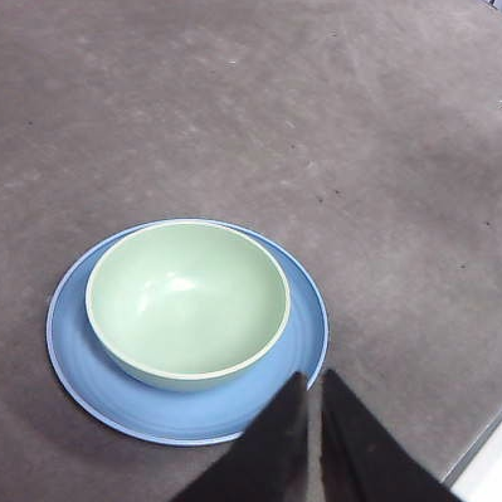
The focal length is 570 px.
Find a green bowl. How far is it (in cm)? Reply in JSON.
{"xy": [186, 297], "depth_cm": 45.2}
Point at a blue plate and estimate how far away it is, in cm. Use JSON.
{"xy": [147, 413], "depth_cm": 38.5}
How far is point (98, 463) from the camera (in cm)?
36.2
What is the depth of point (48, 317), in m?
0.393
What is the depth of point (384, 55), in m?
0.830
